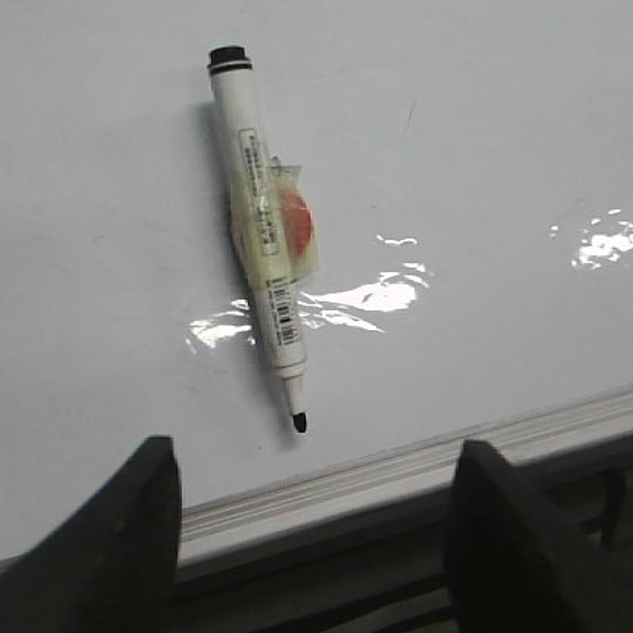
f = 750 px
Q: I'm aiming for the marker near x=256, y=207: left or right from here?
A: left
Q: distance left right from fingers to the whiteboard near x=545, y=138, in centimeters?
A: right: 9.8 centimeters
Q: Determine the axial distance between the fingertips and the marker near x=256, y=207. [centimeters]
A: 15.6 centimeters
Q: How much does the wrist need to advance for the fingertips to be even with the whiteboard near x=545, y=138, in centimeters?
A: 21.5 centimeters
